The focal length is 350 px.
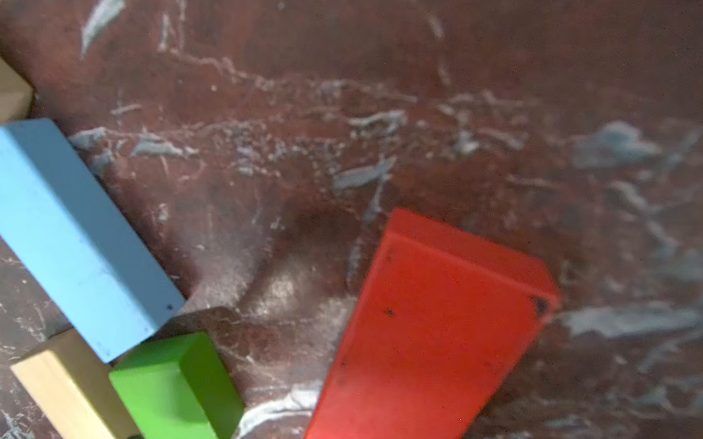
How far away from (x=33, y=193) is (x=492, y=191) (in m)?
0.10

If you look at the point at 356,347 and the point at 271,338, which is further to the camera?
the point at 271,338

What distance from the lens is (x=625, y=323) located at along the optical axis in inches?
3.11

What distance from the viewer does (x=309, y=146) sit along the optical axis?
0.253ft

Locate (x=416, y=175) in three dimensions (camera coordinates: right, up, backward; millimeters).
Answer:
(12, 8, -76)

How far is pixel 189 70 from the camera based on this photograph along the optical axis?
7.6 centimetres

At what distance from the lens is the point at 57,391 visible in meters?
0.10

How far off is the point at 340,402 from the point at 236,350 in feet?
0.12

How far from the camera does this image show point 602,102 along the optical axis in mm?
68

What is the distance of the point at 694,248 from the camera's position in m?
0.07

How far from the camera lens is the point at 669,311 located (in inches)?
3.03

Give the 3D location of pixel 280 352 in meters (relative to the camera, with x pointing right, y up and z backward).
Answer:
(-0.021, -0.036, -0.097)

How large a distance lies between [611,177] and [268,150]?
64mm

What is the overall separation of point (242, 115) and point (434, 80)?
0.04 m

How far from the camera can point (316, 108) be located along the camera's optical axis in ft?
0.24

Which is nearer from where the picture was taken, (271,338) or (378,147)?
(378,147)

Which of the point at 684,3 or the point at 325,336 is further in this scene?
the point at 325,336

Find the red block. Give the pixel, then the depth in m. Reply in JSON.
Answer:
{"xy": [431, 350], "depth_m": 0.071}
